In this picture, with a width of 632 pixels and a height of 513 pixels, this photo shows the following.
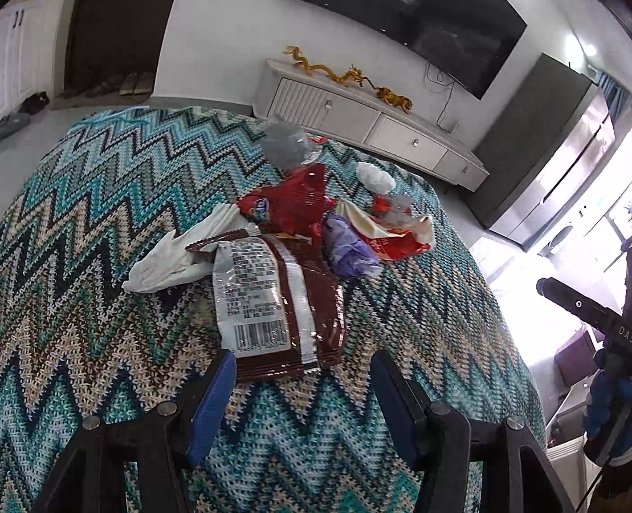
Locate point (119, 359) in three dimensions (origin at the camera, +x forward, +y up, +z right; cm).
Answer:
(12.1, -5.7, -11.4)

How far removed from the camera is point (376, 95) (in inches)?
56.41

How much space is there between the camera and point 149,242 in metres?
0.179

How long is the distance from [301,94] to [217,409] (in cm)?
138.3

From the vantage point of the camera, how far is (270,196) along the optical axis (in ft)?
0.696

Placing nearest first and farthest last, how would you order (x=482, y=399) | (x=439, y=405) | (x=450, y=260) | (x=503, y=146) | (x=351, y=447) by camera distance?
1. (x=439, y=405)
2. (x=351, y=447)
3. (x=482, y=399)
4. (x=450, y=260)
5. (x=503, y=146)

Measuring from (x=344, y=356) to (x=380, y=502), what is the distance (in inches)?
4.39

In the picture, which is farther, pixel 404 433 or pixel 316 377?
pixel 316 377

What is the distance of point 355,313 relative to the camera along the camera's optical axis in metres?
0.216

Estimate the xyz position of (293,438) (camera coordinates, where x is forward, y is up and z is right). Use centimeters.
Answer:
(13.4, -10.6, -1.2)

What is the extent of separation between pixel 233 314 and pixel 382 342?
0.401ft

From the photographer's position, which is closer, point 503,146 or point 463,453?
point 463,453

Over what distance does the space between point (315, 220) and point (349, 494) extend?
0.632ft

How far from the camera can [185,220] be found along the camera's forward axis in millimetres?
207

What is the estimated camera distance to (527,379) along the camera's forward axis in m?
0.260

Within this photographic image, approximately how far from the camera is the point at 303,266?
0.178 m

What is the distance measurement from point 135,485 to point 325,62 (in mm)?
1679

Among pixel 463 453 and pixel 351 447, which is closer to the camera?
pixel 463 453

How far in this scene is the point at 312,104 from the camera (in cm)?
122.7

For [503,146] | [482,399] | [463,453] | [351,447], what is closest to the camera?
[463,453]

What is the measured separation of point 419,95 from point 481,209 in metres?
1.050

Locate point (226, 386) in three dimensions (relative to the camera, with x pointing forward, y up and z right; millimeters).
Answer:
(92, -49, -34)

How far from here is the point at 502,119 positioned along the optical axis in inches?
67.27
